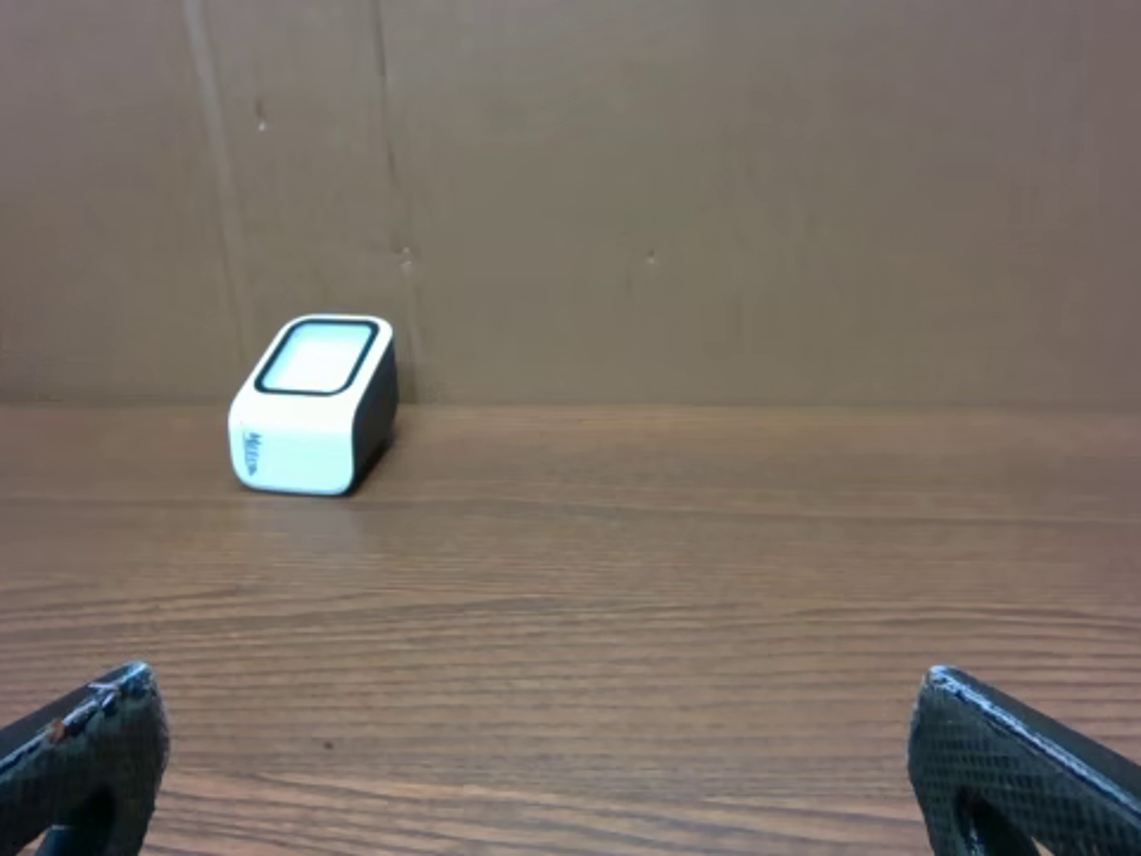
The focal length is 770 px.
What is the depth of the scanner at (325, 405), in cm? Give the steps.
True size ≈ 11.5 cm
Edge pixels: (231, 405), (398, 405)
Apparent size = 398 - 231 = 167 px
Depth = focal length * true size / apparent size = 770 * 11.5 / 167 = 53.0 cm
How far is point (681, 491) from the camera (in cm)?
51.0
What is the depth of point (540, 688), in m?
0.351
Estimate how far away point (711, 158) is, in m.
0.561
